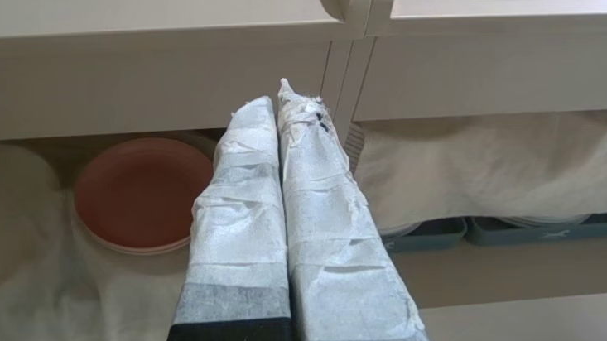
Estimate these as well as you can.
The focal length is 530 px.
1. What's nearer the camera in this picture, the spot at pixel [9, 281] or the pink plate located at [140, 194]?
spot at pixel [9, 281]
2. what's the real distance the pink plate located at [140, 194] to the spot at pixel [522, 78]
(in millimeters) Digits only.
500
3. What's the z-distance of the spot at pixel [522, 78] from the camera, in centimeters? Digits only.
39.6
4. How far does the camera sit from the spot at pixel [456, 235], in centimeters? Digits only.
77.8
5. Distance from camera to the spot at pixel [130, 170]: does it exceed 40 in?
no
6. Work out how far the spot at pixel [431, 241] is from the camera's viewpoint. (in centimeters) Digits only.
78.2
